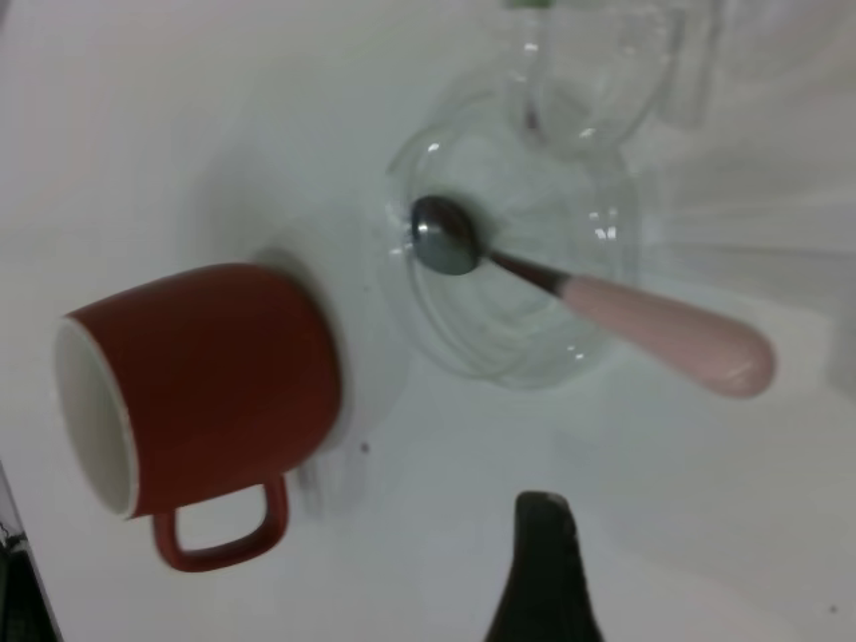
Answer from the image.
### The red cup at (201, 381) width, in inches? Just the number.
4.4

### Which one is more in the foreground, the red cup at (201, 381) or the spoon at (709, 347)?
spoon

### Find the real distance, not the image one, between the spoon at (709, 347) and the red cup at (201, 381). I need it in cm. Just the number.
19.4

